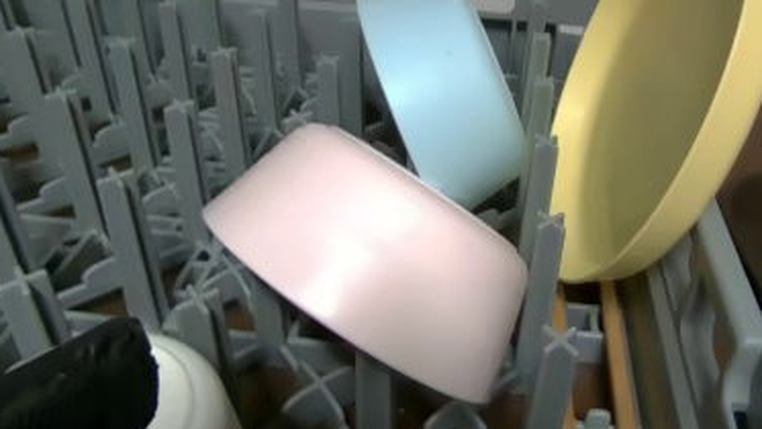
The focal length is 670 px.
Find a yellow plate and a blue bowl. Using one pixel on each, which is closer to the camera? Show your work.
Yellow plate: pixel (669, 74), depth ≈ 31.3 cm
Blue bowl: pixel (423, 31), depth ≈ 28.0 cm
Compare the depths: 28.0 < 31.3
Answer: blue bowl
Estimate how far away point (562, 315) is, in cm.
29.1
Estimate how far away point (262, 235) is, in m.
0.190
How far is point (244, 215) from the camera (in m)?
0.198
